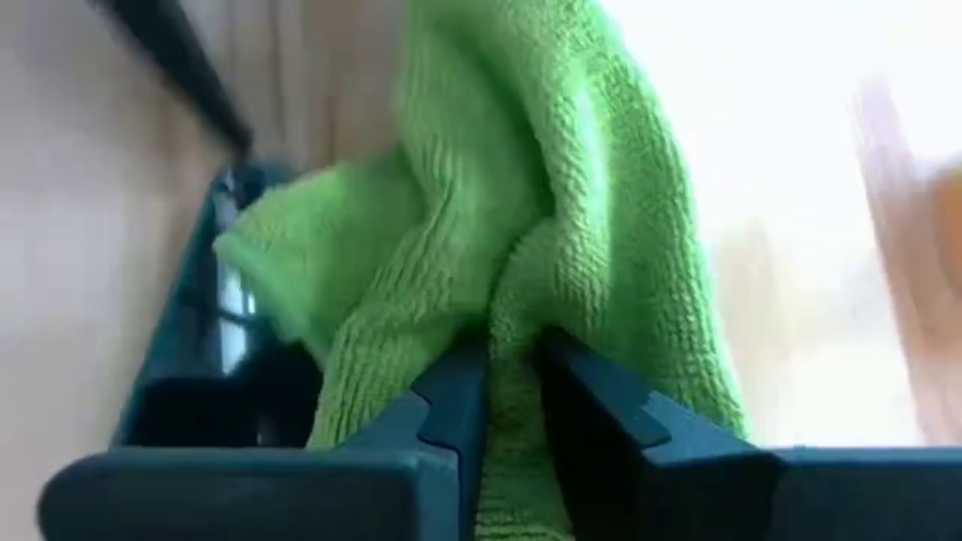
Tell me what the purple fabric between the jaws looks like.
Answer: The fabric is green, not purple.
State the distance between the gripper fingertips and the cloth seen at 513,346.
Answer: 0.5 inches
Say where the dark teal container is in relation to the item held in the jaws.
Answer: The container is to the left of the held item, which partly overlaps it in view.
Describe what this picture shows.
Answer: A gripper's dark jaws hold a green ribbed cloth above a pale surface, with a dark teal container to the left and everything slightly blurred.
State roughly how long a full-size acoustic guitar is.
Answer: About one metre.
